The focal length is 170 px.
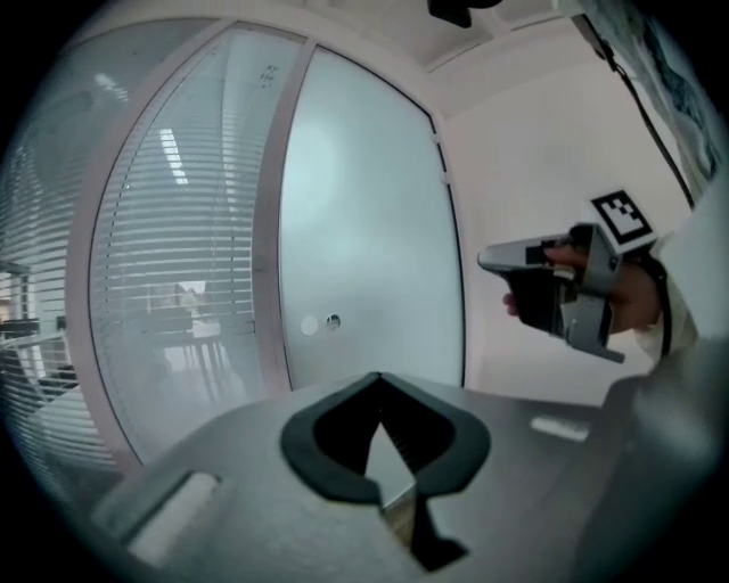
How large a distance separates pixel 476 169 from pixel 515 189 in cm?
24.7

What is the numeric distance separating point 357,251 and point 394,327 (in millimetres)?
262

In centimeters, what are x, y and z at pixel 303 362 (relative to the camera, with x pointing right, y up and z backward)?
(-15.1, -17.3, -35.6)

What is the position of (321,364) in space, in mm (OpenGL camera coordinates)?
(-115, -187, -381)

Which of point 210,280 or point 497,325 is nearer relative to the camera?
point 210,280

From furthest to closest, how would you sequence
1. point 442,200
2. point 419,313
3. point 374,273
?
point 442,200
point 419,313
point 374,273

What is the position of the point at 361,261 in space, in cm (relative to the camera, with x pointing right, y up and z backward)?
(-2.2, 7.1, -46.5)

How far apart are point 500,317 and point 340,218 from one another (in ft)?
3.04

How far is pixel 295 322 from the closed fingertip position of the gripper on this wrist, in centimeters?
29.8

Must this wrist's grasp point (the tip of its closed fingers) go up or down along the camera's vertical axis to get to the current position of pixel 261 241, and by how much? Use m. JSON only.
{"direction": "up", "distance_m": 0.142}

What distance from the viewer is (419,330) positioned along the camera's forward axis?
606mm

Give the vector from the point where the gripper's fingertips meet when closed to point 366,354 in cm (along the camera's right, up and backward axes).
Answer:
(-1.8, -13.6, -34.9)

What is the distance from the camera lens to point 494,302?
800 mm

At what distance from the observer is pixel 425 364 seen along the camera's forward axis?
2.047 feet

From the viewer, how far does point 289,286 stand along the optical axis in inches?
13.76

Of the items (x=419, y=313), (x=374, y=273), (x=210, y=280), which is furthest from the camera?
(x=419, y=313)

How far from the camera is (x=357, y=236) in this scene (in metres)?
0.46

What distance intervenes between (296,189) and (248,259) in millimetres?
202

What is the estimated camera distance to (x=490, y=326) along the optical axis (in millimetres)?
808

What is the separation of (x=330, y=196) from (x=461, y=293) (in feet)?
2.53

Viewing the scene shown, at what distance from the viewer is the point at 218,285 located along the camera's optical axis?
0.817 feet

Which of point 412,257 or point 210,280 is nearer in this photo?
point 210,280

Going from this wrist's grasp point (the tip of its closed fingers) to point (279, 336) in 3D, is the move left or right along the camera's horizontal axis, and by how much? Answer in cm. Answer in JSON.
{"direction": "left", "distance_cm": 18.7}

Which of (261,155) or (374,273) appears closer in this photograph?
(261,155)

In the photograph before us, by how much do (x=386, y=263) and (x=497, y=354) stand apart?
835 mm

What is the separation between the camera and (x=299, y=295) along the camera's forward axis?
0.36 metres

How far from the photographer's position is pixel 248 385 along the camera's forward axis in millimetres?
267
